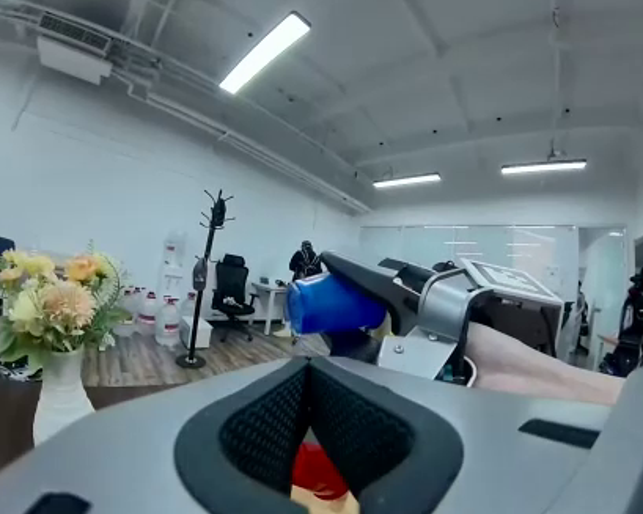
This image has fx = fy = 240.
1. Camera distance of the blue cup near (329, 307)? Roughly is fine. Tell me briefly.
0.2m from the camera.
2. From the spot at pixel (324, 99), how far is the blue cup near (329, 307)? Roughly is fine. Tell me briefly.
~3.9m
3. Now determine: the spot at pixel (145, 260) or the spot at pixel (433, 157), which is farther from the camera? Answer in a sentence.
It's the spot at pixel (433, 157).
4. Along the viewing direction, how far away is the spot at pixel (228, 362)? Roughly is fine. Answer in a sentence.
It's about 2.2m away.
